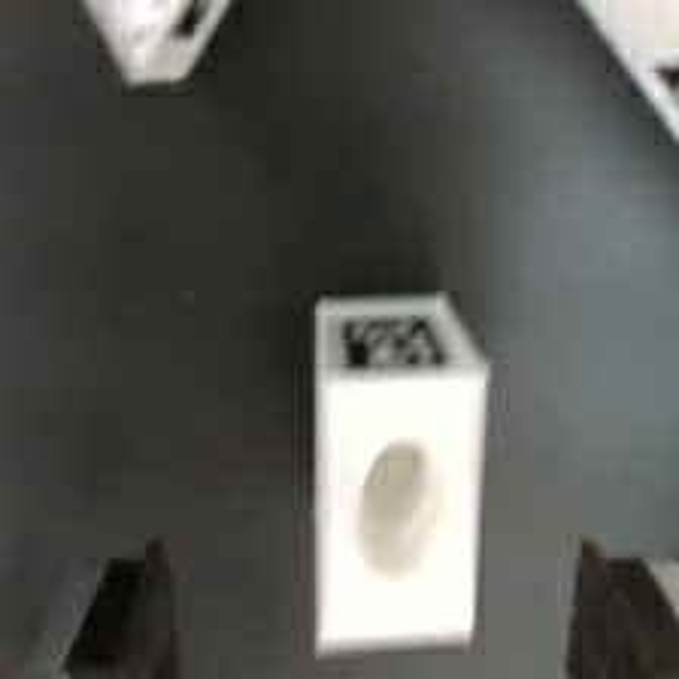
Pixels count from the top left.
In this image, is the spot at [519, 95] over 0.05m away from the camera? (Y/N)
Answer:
Y
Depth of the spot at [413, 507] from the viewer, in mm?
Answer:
around 100mm
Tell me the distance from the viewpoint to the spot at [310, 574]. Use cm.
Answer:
around 12.5cm
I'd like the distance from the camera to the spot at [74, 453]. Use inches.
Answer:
around 4.5in
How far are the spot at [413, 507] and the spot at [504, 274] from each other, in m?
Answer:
around 0.042m
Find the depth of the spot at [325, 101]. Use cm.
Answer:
around 10.8cm
